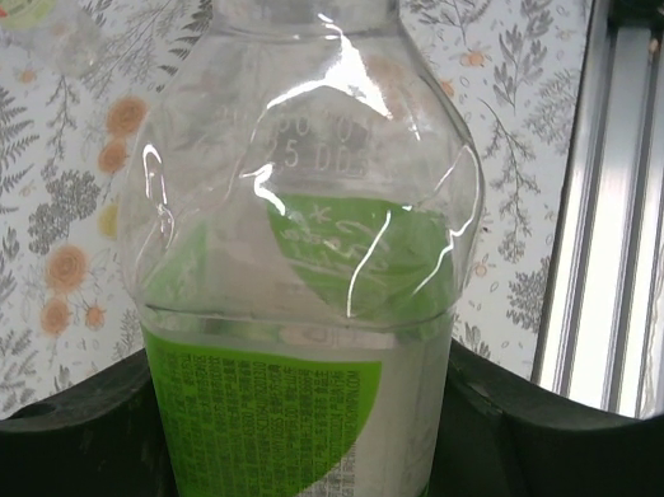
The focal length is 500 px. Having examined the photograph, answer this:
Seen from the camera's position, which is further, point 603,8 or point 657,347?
point 603,8

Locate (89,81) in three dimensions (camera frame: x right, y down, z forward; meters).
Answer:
(-0.232, -0.159, 0.464)

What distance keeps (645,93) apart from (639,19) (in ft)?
0.185

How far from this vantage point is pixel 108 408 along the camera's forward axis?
0.229ft

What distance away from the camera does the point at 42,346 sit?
1.321 feet

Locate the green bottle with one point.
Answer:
(298, 267)

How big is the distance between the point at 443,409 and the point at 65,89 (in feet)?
1.644

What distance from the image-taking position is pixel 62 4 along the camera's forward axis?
413 mm

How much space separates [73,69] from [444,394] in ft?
1.640

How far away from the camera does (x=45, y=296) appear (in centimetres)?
41.4

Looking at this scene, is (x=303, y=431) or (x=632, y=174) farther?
(x=632, y=174)

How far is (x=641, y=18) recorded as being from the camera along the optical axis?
1.243 ft

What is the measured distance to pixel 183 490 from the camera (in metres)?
0.085

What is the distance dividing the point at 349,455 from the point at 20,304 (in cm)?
43.7

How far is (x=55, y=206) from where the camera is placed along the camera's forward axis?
435 millimetres

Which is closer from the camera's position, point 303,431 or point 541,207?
point 303,431

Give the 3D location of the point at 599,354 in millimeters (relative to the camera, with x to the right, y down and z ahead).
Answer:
(176, 70, 335)

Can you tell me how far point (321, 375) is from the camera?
69 millimetres
